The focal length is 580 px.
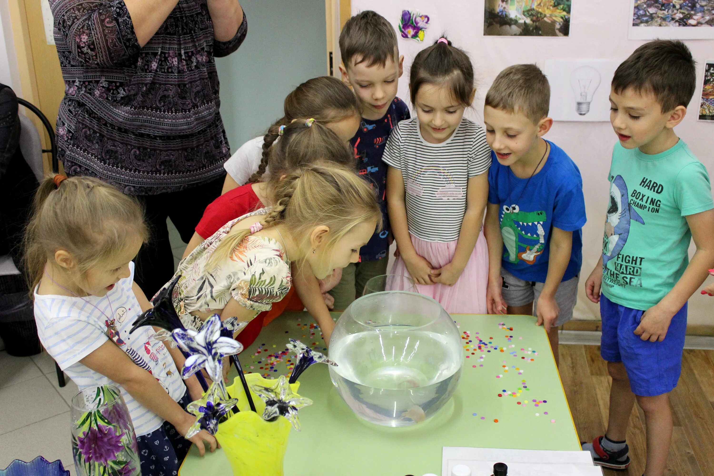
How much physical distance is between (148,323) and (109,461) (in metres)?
0.20

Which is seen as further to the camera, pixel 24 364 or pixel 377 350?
pixel 24 364

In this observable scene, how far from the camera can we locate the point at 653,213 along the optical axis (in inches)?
53.5

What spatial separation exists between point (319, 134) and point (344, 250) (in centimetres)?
33

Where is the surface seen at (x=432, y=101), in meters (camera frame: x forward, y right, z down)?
(1.50, 0.19, -0.35)

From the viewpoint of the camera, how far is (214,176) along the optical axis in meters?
1.67

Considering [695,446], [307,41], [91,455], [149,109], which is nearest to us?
[91,455]

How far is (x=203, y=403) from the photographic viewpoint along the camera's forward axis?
29.3 inches

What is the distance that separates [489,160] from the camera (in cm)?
159

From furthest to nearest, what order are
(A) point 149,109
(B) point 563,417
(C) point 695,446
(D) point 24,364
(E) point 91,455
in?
(D) point 24,364, (C) point 695,446, (A) point 149,109, (B) point 563,417, (E) point 91,455

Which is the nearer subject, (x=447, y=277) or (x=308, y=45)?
(x=447, y=277)

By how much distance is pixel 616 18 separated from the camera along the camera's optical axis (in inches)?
86.3

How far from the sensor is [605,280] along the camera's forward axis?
151cm

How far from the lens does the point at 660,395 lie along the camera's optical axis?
1.46 m

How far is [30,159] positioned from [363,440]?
1.98m

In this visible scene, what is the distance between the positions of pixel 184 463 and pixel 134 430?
0.53 ft

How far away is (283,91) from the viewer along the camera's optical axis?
3.78 meters

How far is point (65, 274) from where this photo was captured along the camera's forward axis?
1016 mm

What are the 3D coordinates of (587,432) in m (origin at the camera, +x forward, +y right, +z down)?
(1.90, 0.75, 0.63)

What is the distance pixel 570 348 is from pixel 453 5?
149cm

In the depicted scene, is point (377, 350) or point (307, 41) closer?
point (377, 350)

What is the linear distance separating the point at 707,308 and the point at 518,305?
1.24 metres

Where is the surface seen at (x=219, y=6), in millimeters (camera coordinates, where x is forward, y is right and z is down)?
(1530, -363, -610)
